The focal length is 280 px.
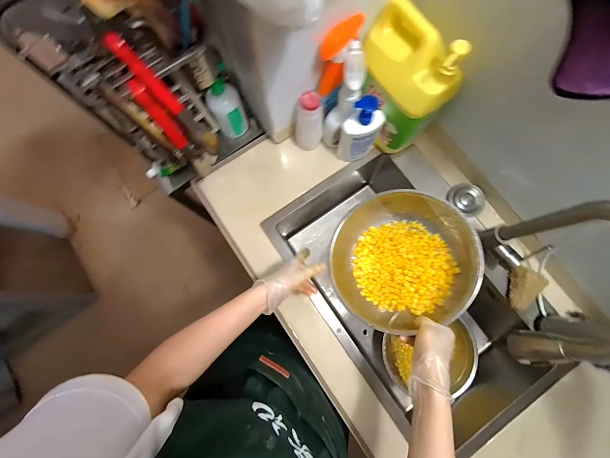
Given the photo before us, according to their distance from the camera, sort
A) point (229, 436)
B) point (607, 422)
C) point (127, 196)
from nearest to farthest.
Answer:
point (229, 436) < point (607, 422) < point (127, 196)

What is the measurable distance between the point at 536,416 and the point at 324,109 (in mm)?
810

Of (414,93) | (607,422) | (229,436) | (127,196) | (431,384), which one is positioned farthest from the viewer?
(127,196)

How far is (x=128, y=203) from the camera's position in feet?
4.885

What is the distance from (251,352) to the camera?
537 mm

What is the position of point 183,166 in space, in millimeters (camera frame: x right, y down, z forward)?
(-314, -161, 715)

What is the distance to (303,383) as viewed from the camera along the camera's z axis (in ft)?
1.774

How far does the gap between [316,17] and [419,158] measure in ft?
1.588

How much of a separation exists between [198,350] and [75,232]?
1.582 metres

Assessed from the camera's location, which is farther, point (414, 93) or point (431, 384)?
point (414, 93)

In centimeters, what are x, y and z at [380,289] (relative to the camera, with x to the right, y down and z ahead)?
(16.4, 13.1, 60.1)

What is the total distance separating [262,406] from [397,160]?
0.617 meters

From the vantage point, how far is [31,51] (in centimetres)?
38.6

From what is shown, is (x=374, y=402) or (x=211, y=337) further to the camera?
(x=374, y=402)

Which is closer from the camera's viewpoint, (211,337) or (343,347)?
(211,337)

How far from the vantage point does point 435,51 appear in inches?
19.20

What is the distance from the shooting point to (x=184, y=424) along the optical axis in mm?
260

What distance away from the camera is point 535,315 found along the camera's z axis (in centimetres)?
62.9

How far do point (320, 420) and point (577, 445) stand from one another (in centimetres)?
54.8

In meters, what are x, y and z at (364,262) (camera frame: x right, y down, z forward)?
(0.136, 0.076, 0.633)

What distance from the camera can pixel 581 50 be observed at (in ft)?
1.026

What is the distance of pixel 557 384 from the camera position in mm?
604

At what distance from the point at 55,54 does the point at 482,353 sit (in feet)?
3.801
